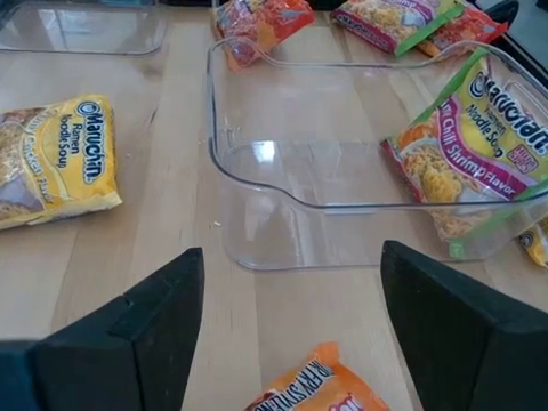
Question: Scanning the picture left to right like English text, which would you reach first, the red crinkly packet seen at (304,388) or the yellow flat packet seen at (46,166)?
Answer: the yellow flat packet

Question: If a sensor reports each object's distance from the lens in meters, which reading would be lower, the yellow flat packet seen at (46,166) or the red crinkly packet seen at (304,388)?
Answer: the red crinkly packet

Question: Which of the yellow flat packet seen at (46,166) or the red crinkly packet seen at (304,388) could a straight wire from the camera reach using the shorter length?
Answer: the red crinkly packet

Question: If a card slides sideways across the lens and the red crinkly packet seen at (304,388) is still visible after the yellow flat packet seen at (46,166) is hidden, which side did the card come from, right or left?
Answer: left

